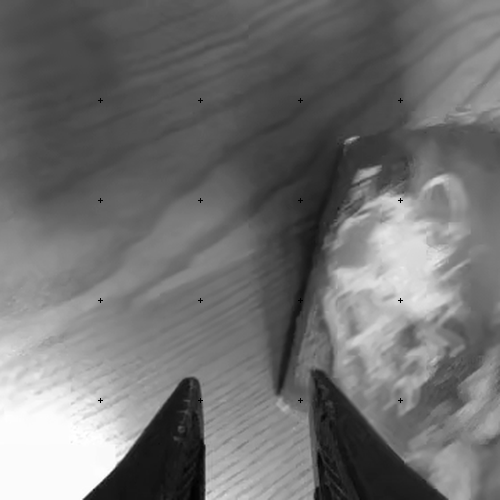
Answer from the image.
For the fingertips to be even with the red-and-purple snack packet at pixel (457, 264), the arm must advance 5.2 cm.
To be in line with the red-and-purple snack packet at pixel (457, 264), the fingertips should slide 6.5 cm to the right.
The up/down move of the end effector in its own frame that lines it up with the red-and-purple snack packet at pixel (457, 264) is 0.9 cm up.
